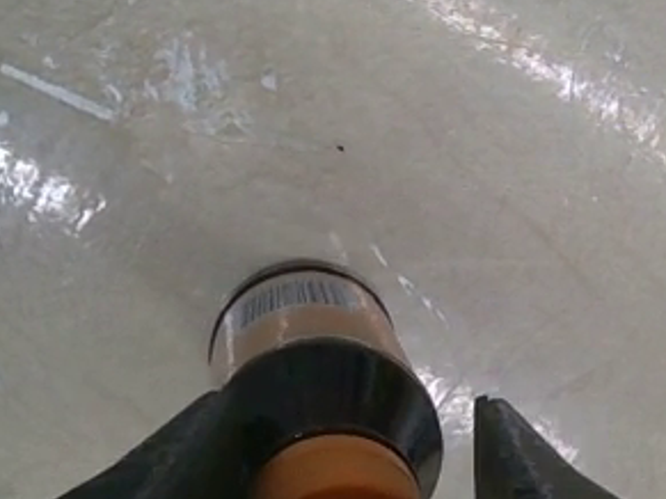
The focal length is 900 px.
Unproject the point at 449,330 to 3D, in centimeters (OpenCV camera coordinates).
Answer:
(3.0, 2.1, 22.4)

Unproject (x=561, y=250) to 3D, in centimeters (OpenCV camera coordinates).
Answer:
(5.8, 0.0, 22.1)

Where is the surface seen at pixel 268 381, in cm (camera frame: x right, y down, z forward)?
(-1.0, 2.1, 14.6)

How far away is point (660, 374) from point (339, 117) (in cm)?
10.9

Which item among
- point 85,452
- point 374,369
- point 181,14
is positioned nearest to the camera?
point 374,369

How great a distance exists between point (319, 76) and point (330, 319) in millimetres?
65

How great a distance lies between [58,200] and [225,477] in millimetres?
106

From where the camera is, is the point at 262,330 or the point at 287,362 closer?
the point at 287,362

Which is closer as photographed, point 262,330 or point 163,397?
point 262,330

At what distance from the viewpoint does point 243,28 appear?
204 mm

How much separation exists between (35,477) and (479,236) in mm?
124

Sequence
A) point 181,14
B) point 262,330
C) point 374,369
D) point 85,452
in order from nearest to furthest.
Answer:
point 374,369, point 262,330, point 181,14, point 85,452

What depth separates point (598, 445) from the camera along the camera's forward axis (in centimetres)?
23.4

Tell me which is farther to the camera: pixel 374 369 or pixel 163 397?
pixel 163 397

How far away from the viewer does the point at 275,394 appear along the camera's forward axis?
144mm

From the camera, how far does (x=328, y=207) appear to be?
215mm

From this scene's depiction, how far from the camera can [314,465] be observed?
0.12 meters

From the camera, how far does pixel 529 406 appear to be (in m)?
0.23

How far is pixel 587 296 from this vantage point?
0.737ft

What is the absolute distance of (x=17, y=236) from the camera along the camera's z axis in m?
0.21

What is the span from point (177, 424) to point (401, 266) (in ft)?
0.33

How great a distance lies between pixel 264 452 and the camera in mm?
136
